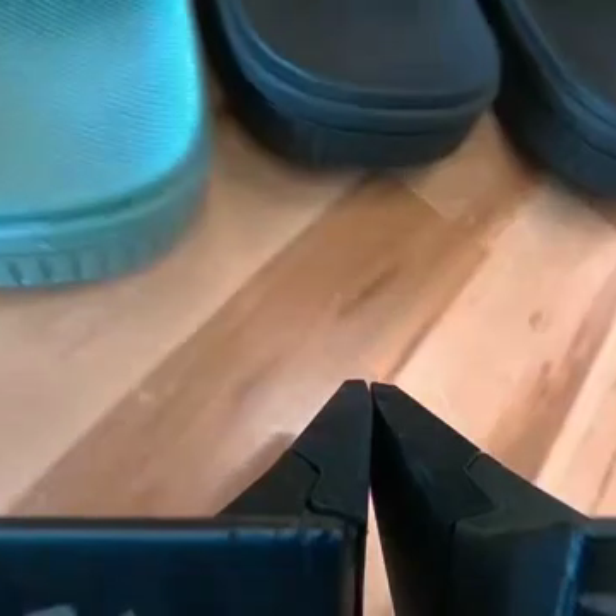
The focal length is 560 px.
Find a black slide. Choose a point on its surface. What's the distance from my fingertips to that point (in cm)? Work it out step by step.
Where the fingertips would meet: pixel (379, 411), depth ≈ 11.0 cm
Black slide: pixel (360, 77), depth ≈ 13.0 cm
Ahead = object depth - fingertip depth = 13.0 - 11.0 = 2.0 cm
Right of the fingertips ≈ -0.3 cm
Down from the fingertips ≈ -7.4 cm
Distance = √(ahead² + right² + down²) = √(2.0² + (-0.3)² + (-7.4)²) = 7.7 cm
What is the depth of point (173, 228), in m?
0.12
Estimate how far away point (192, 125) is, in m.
0.12
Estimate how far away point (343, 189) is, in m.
0.15
